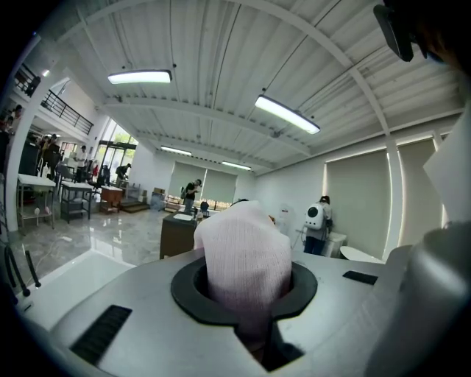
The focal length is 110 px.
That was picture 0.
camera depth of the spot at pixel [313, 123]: 1.47 m.
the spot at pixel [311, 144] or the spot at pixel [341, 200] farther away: The spot at pixel [311, 144].
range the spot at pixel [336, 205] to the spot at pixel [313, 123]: 1.93 m.
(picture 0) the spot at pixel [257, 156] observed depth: 4.07 m.
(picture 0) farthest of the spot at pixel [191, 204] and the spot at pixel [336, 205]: The spot at pixel [191, 204].
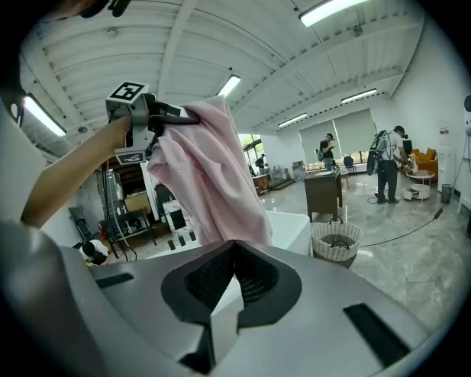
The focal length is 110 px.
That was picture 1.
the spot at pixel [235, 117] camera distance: 3.48 m.
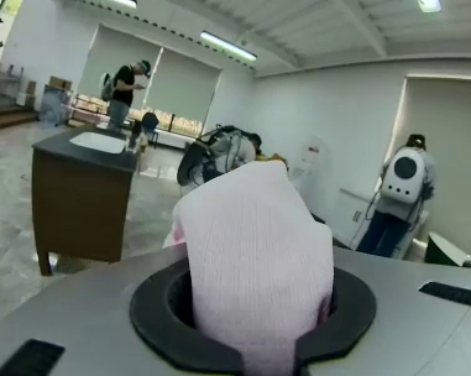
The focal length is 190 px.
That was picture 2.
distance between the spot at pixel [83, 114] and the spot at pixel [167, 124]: 2.04 m.
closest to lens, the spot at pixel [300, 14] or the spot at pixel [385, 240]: The spot at pixel [385, 240].
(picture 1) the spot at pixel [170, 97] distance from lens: 1.79 m.
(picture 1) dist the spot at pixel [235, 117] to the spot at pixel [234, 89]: 1.41 m.
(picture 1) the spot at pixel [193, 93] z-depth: 1.90 m.
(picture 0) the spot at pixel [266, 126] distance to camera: 2.28 m.
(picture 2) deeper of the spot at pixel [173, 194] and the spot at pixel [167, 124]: The spot at pixel [167, 124].
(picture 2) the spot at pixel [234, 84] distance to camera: 4.35 m.
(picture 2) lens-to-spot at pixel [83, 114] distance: 3.46 m.
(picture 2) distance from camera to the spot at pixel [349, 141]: 2.58 m.
